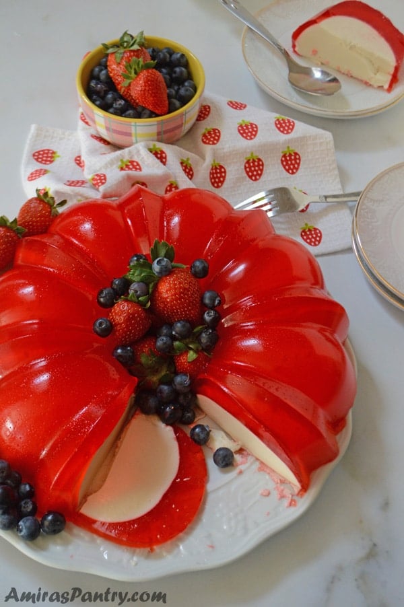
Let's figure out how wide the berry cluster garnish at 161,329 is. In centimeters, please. approx. 10 centimeters
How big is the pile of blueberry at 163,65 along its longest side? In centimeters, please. approx. 11 centimeters
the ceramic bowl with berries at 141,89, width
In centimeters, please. approx. 13 centimeters
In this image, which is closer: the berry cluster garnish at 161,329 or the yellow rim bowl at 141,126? the berry cluster garnish
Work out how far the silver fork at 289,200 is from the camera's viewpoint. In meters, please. approx. 0.88 meters
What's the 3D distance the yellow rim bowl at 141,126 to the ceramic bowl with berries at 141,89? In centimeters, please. approx. 4 centimeters
